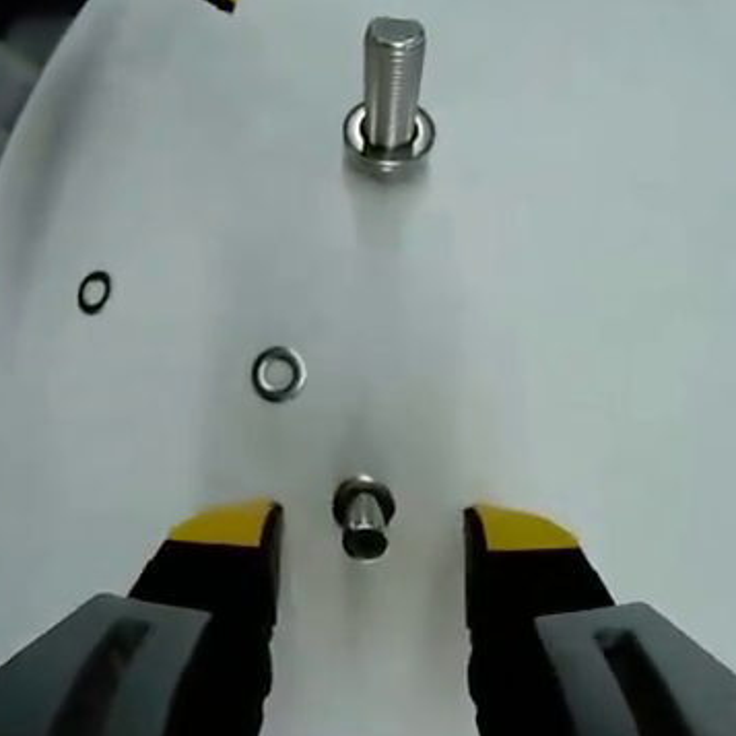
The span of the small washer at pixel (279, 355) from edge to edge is 0.019 m.
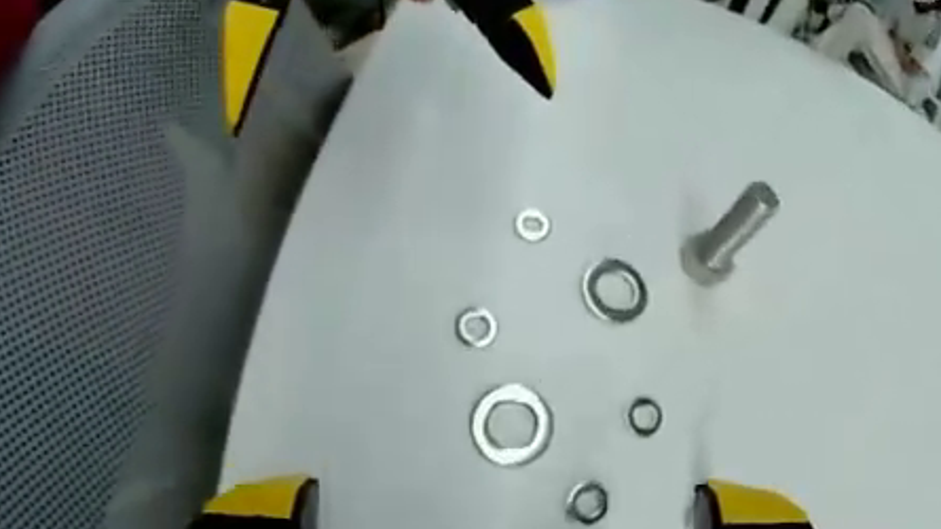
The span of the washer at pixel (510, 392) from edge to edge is 0.035 m.
